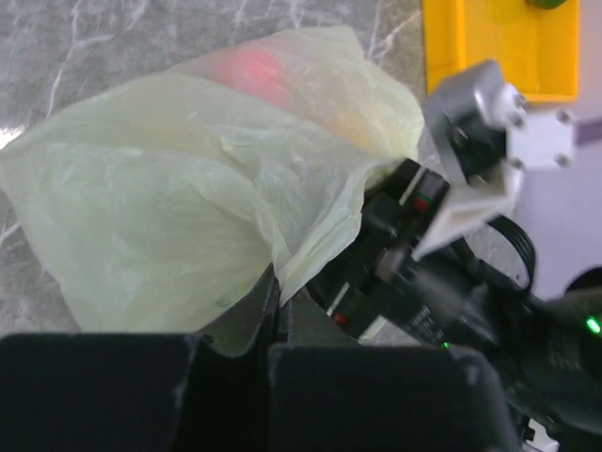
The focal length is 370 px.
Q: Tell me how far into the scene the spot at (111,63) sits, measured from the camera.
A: Looks like 28.3 centimeters.
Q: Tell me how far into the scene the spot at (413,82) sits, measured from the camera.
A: Looks like 48.5 centimeters.
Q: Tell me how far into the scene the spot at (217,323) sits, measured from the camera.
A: Looks like 8.6 centimeters.
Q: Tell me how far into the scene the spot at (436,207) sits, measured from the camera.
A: Looks like 18.6 centimeters.
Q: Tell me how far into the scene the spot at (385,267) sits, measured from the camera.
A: Looks like 18.5 centimeters.
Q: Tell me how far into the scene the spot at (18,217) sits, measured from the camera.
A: Looks like 25.6 centimeters.
